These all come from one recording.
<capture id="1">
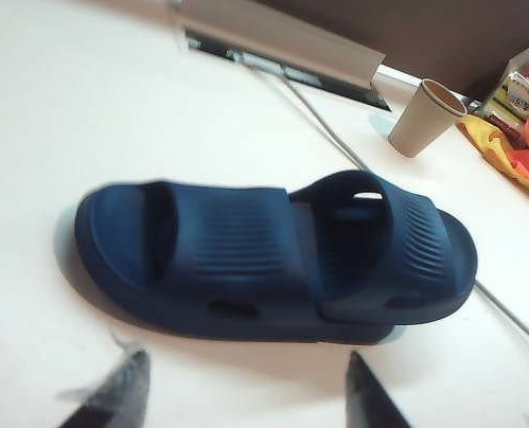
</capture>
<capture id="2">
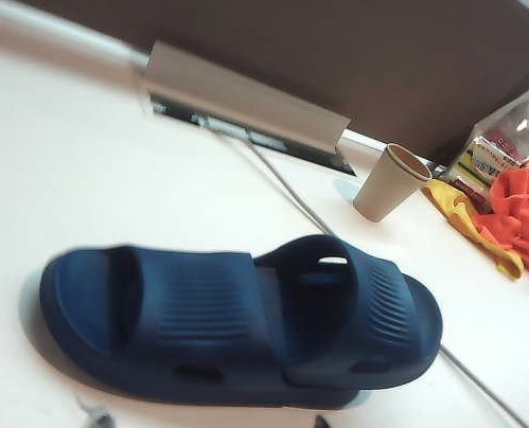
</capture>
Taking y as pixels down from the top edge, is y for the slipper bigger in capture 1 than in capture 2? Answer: no
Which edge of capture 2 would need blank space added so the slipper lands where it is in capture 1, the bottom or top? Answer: bottom
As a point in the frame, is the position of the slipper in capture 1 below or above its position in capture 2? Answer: above
